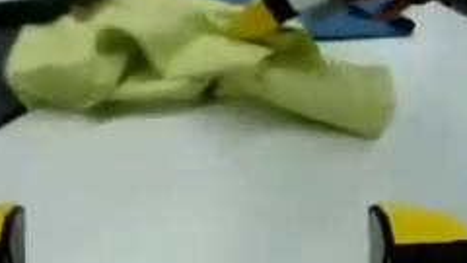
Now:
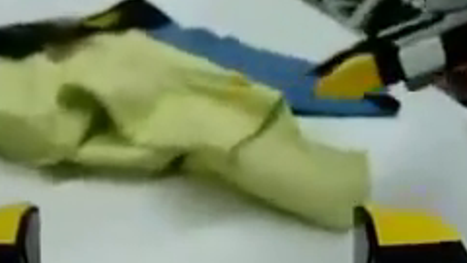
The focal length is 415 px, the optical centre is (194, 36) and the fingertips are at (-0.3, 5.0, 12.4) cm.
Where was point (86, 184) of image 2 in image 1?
[129, 119]
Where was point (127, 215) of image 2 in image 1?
[168, 144]
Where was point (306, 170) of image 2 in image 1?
[334, 87]
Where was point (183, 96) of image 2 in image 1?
[208, 33]
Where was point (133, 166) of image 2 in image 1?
[171, 97]
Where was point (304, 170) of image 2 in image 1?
[333, 87]
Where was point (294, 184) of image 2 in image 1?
[325, 100]
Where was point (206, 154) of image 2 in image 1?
[239, 79]
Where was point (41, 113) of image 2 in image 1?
[80, 61]
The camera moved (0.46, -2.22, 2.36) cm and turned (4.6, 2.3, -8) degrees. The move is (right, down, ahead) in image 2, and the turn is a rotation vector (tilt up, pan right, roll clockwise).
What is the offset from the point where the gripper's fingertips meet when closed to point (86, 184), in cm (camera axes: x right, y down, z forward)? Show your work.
Same point in image 1: (129, 119)
Lens distortion: too large to triangulate
Depth: about 24.3 cm
Right of the camera: about -6.8 cm
Down from the camera: about 9.3 cm
From the fingertips = (right, down, depth) - fingertips = (-6.8, 9.3, 24.3) - (-0.3, 5.0, 12.4) = (-6.5, 4.3, 11.9) cm
If I closed now, would that point be between the fingertips? no
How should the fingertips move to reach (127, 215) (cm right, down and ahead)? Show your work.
Same point in image 1: (168, 144)
Lens distortion: too large to triangulate
Depth: about 23.0 cm
Right of the camera: about -4.0 cm
Down from the camera: about 10.7 cm
From the fingertips = (right, down, depth) - fingertips = (-4.0, 10.7, 23.0) - (-0.3, 5.0, 12.4) = (-3.7, 5.7, 10.6) cm
If I closed now, would that point be between the fingertips? no
